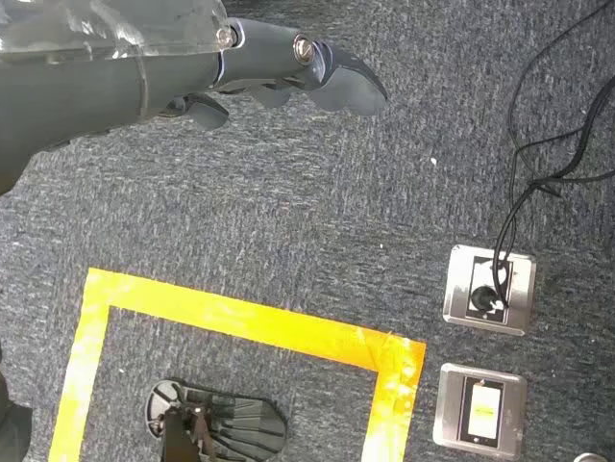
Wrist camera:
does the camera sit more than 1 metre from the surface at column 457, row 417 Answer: No.
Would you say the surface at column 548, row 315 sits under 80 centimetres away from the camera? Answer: Yes.
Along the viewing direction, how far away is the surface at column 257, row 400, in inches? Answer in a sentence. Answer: The surface at column 257, row 400 sits 25.5 inches from the camera.
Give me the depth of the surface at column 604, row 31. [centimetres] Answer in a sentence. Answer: The depth of the surface at column 604, row 31 is 63.9 centimetres.
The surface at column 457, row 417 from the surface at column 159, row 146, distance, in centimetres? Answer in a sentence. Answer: The Euclidean distance from the surface at column 457, row 417 to the surface at column 159, row 146 measures 65.3 centimetres.
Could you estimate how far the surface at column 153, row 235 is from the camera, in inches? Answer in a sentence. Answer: The surface at column 153, row 235 has a depth from the camera of 28.3 inches.
